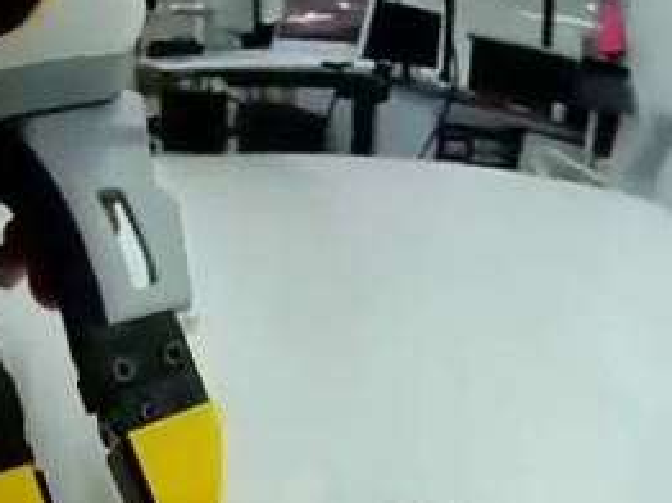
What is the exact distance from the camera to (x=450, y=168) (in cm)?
70.3

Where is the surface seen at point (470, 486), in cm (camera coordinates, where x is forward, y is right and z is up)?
(18.4, 5.4, -8.1)

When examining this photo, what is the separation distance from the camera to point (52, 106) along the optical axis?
11.4 centimetres

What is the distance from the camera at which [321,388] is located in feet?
0.725

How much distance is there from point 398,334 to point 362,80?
474 millimetres

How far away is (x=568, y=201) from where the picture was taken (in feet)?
2.309

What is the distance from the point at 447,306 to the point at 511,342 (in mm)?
45

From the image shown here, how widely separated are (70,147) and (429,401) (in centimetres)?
17.5

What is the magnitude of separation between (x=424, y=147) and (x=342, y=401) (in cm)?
186.7

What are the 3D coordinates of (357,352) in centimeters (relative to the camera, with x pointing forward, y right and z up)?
(25.3, 1.1, -4.7)

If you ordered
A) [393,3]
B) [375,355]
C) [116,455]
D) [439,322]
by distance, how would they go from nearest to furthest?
[116,455], [375,355], [439,322], [393,3]

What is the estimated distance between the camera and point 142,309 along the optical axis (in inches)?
4.32

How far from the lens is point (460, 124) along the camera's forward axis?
1.974 meters

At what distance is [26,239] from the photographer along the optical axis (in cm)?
12.8

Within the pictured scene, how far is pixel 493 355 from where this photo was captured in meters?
0.277

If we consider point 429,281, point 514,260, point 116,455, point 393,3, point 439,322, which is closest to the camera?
point 116,455

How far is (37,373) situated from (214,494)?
0.442 feet

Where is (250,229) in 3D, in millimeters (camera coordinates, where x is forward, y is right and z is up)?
(378, -59, 15)

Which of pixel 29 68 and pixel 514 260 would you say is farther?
pixel 514 260

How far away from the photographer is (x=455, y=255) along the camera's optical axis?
15.85 inches

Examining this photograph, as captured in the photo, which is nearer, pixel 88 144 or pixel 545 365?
pixel 88 144

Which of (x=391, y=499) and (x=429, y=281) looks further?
(x=429, y=281)

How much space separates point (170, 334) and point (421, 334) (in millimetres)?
189
